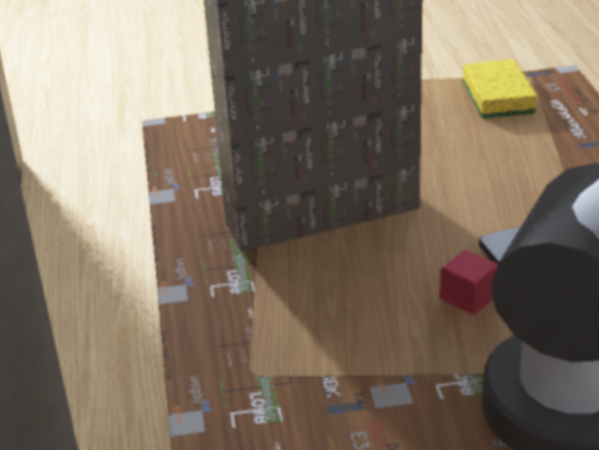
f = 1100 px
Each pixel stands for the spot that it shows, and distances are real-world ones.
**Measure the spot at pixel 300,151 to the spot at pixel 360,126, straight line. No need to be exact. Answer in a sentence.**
Between the spot at pixel 300,151 and the spot at pixel 360,126, the distance is 6 cm.

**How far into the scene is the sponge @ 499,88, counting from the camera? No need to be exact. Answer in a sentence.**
The sponge @ 499,88 lies at roughly 128 cm from the camera.

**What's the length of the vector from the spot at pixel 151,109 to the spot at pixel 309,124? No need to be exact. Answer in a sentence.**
The spot at pixel 309,124 lies at a distance from the spot at pixel 151,109 of about 168 cm.

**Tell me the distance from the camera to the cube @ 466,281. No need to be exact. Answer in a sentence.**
In camera coordinates, the cube @ 466,281 has a depth of 98 cm.

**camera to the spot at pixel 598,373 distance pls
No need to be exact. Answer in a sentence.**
From the viewpoint of this photo, the spot at pixel 598,373 is 82 cm away.

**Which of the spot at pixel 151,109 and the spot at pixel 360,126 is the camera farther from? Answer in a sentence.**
Of the spot at pixel 151,109 and the spot at pixel 360,126, the more remote from the camera is the spot at pixel 151,109.

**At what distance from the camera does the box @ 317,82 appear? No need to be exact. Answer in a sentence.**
The range from the camera to the box @ 317,82 is 101 cm.

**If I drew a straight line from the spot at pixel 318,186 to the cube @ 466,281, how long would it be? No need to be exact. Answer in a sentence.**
Measured point to point, the spot at pixel 318,186 and the cube @ 466,281 are 18 cm apart.

